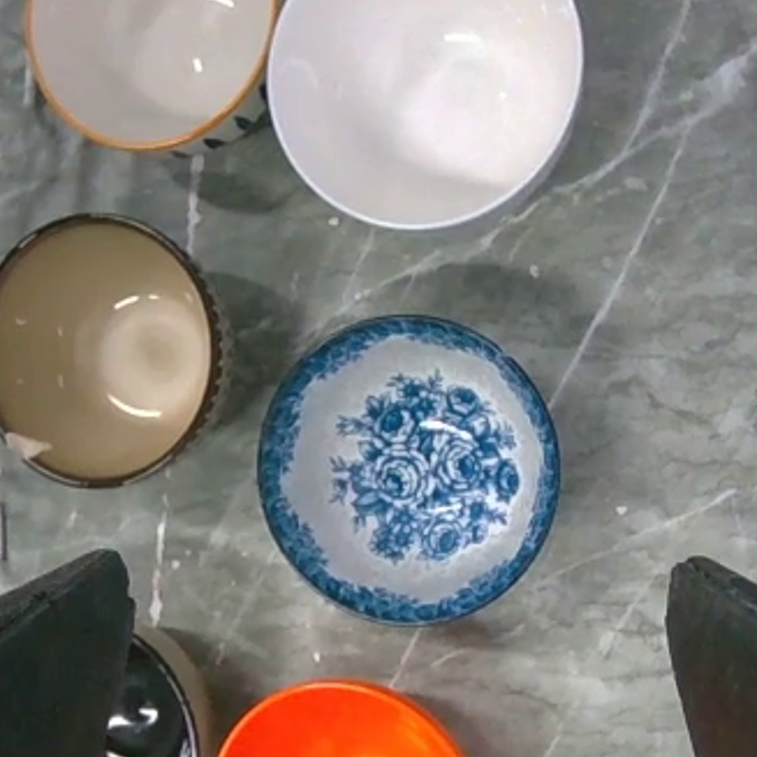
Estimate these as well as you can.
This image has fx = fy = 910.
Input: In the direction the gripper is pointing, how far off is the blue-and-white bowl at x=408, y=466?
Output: 16.9 cm in the pointing direction.
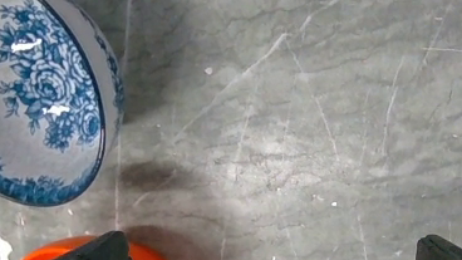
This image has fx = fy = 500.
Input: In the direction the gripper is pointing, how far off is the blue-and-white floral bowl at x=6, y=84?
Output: 13.6 cm in the pointing direction.
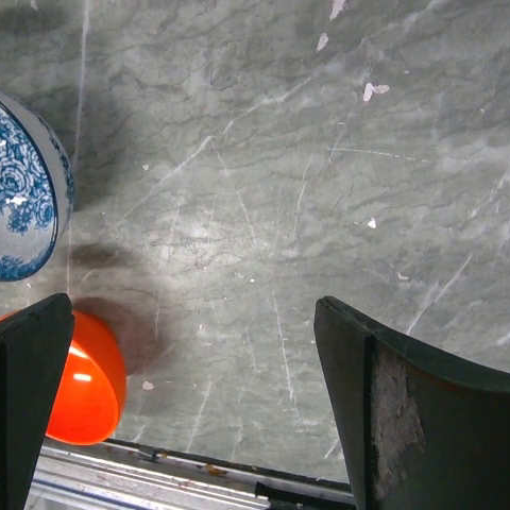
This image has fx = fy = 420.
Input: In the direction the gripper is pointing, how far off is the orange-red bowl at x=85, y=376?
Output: 5.2 cm in the pointing direction.
